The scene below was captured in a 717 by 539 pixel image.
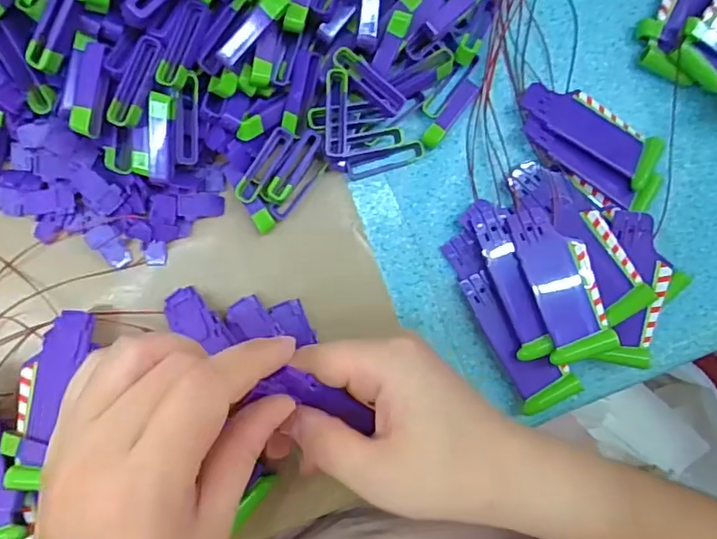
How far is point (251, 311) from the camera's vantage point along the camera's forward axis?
31.3 centimetres

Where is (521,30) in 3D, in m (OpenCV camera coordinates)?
(0.100, -0.147, 0.331)

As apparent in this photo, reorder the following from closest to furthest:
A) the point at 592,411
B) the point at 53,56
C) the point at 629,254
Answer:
the point at 53,56 → the point at 629,254 → the point at 592,411

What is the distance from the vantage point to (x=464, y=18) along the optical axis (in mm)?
317

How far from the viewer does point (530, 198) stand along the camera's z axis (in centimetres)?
31.9

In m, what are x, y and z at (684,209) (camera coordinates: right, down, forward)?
(0.205, -0.037, 0.338)

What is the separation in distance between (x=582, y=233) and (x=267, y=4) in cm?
21.2

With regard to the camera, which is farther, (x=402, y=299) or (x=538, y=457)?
(x=402, y=299)

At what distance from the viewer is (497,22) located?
320 millimetres

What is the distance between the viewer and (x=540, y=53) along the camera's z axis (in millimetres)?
331

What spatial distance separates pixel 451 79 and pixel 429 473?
0.229 meters

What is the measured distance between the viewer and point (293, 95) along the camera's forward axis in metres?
0.298

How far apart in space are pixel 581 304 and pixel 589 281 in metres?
0.014

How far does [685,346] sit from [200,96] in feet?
1.071

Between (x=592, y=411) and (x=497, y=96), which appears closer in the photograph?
(x=497, y=96)

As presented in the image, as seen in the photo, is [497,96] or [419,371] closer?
[419,371]

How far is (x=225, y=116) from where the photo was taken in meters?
0.289

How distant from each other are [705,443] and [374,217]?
66.7 centimetres

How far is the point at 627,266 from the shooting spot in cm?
30.6

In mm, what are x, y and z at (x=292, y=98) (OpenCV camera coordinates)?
(-37, -95, 298)

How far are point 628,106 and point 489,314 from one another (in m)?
0.156

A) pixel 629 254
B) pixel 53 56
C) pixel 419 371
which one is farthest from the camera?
pixel 629 254

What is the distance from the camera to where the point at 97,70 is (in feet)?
0.872
